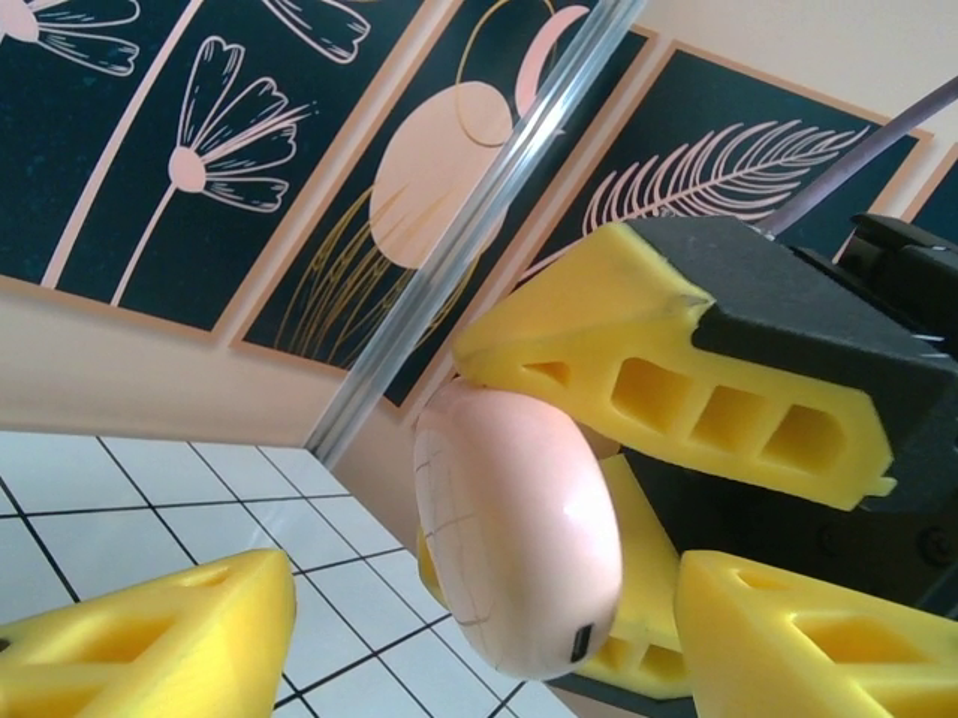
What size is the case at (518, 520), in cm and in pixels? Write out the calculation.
Real size ~ 4.4 cm
Edge pixels: (489, 391), (554, 679)
Apparent size = sqrt((554 - 489)**2 + (679 - 391)**2) = 295 px
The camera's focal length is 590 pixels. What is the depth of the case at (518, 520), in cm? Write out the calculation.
Distance from the camera = focal length * real size / apparent size = 590 * 4.4 / 295 = 8.8 cm
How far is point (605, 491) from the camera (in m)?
0.09
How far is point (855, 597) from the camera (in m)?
0.08
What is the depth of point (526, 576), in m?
0.08
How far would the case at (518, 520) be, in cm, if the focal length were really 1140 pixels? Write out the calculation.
Distance from the camera = focal length * real size / apparent size = 1140 * 4.4 / 295 = 17.0 cm
